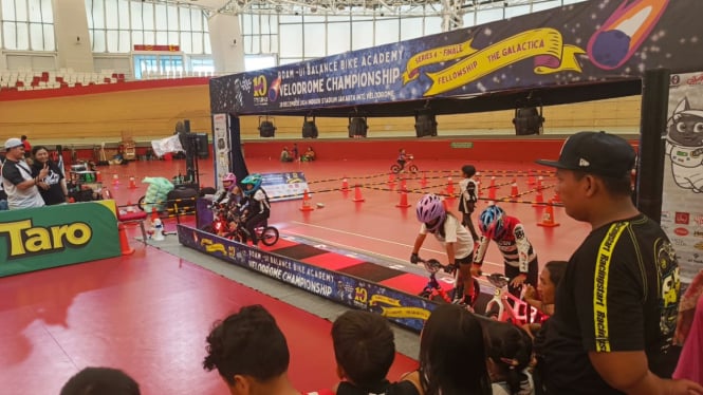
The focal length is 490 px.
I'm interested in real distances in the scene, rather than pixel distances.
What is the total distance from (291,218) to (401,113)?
5.28 meters

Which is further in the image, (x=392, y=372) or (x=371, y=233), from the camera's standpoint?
(x=371, y=233)

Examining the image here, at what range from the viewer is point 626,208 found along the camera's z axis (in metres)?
1.82

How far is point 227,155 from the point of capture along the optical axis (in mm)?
11391

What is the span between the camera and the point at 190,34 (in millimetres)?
43406

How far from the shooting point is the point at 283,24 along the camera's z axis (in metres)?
43.4

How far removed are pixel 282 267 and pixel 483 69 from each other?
432cm

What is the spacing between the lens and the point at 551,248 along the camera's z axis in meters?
9.66

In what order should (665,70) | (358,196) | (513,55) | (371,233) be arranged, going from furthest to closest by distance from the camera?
(358,196)
(371,233)
(513,55)
(665,70)

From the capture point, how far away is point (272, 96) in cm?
959

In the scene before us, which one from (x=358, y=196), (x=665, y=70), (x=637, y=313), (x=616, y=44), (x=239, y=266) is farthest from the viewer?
(x=358, y=196)

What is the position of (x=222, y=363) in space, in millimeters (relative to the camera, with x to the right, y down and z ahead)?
(-515, 665, 1940)

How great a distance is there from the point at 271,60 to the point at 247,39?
3.25 meters

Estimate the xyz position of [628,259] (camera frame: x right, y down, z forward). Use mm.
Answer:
(957, 214, 1678)

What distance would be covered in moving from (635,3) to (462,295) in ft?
11.6

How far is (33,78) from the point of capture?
33.1 metres

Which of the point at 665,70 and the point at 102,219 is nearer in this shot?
the point at 665,70

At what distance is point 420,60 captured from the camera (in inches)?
258

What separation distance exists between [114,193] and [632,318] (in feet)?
64.4

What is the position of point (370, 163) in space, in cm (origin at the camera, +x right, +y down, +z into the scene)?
(117, -211, 2983)

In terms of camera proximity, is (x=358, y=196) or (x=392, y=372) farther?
(x=358, y=196)

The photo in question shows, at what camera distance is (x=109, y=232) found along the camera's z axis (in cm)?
978

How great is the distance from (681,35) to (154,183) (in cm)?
1328
